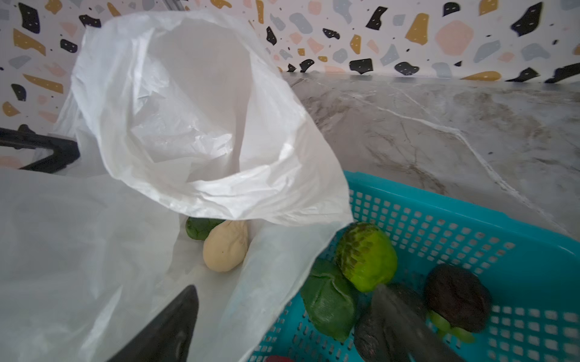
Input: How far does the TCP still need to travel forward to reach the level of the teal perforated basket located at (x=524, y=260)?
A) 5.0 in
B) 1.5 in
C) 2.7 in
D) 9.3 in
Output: C
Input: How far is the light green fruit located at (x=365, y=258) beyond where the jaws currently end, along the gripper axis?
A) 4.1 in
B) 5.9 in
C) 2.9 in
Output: A
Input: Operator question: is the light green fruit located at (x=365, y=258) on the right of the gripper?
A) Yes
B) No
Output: A
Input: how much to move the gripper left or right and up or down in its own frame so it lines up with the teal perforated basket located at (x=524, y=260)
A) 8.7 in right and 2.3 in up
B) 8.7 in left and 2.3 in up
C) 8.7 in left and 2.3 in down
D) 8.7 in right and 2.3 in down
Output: D
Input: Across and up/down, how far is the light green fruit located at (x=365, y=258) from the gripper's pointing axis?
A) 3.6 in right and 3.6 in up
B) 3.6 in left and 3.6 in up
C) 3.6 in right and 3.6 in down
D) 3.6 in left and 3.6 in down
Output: C
